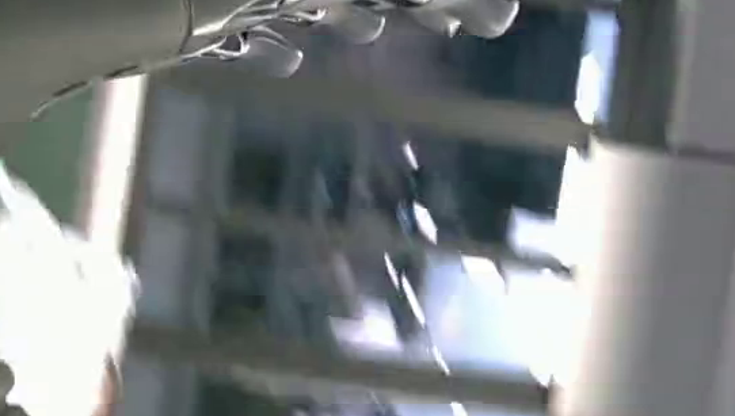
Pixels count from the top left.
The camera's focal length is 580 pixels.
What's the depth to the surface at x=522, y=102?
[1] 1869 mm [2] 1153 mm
1
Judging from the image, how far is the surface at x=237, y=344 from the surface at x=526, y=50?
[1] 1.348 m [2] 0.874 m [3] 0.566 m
1
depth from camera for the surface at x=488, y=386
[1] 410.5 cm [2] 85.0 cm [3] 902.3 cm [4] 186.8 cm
4
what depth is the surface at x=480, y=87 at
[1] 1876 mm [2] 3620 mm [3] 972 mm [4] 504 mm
1
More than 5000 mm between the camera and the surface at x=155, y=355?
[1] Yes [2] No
2
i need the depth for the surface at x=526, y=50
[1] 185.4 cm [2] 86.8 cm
1
